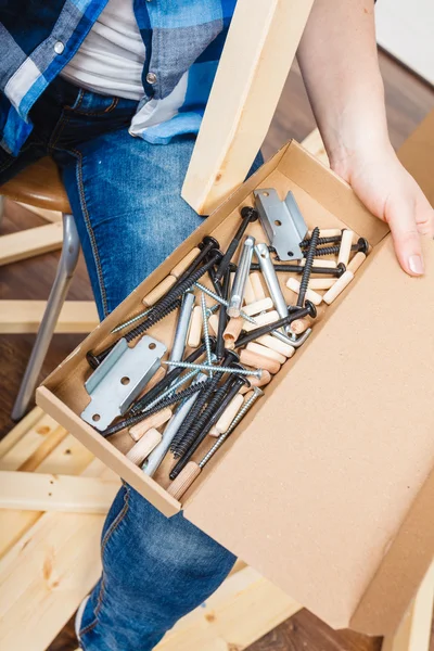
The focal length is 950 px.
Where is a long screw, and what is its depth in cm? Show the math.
Pixel: (151, 410)
Opposite edges: (102, 435), (209, 381)
Size in pixels = sqrt((209 - 102)^2 + (435 - 381)^2) = 120 px
Real size ≈ 10.9 cm
Depth = focal length * real size / size in pixels = 950 * 10.9 / 120 = 86.3 cm
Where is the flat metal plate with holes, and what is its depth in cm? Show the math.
Pixel: (120, 380)
Opposite edges: (87, 422), (154, 339)
Size in pixels = sqrt((154 - 87)^2 + (422 - 339)^2) = 107 px
Real size ≈ 9.6 cm
Depth = focal length * real size / size in pixels = 950 * 9.6 / 107 = 85.2 cm
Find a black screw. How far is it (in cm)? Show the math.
Pixel: (208, 420)
Opposite edges: (170, 479), (239, 375)
Size in pixels = sqrt((239 - 170)^2 + (479 - 375)^2) = 125 px
Real size ≈ 11.2 cm
Depth = focal length * real size / size in pixels = 950 * 11.2 / 125 = 85.1 cm
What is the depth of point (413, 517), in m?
0.780
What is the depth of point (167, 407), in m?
0.867
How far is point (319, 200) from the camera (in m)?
0.995
